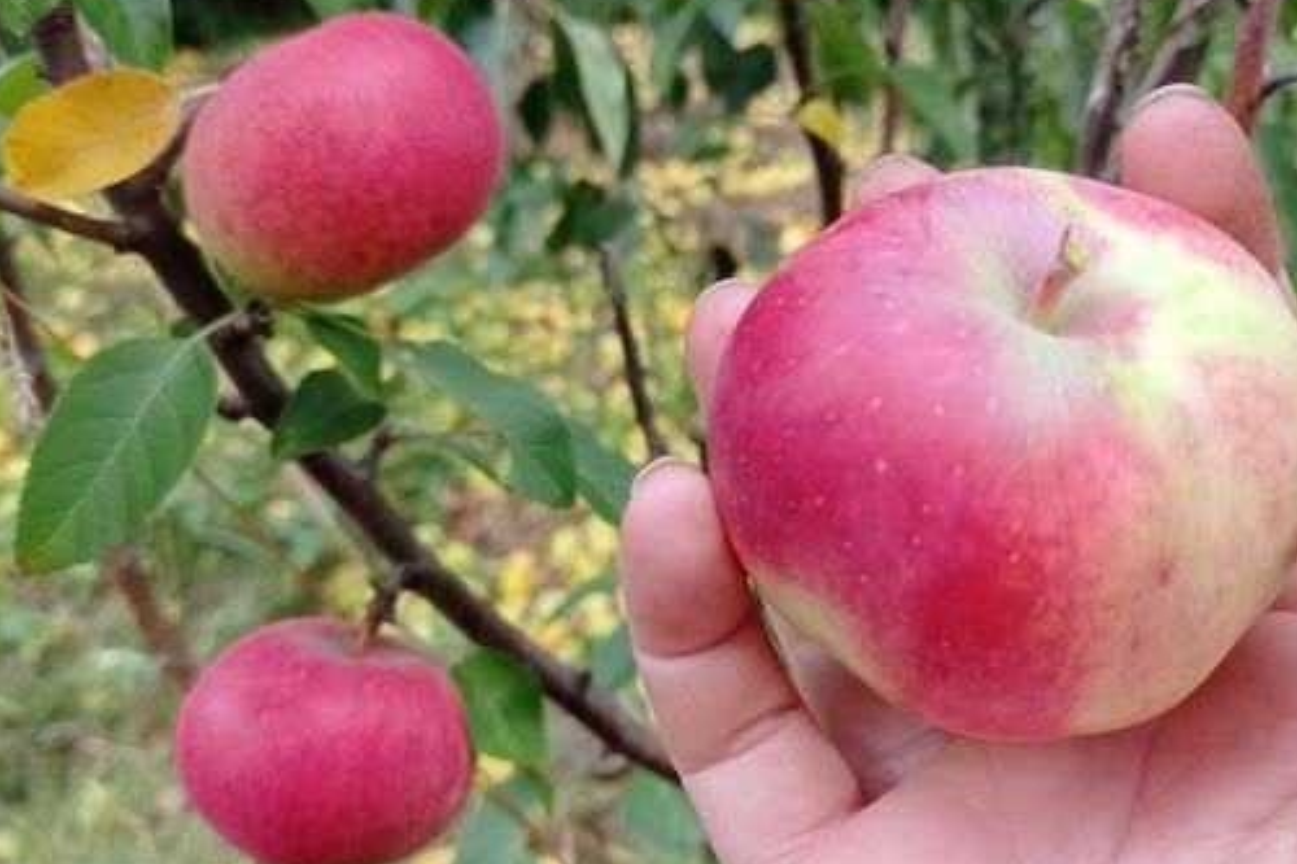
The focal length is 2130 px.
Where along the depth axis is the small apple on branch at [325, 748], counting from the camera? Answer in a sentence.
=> The camera sees the small apple on branch at [325, 748] at a depth of 15.2 in.
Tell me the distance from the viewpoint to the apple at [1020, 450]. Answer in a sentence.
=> Along the camera's viewing axis, the apple at [1020, 450] is 11.8 in out.
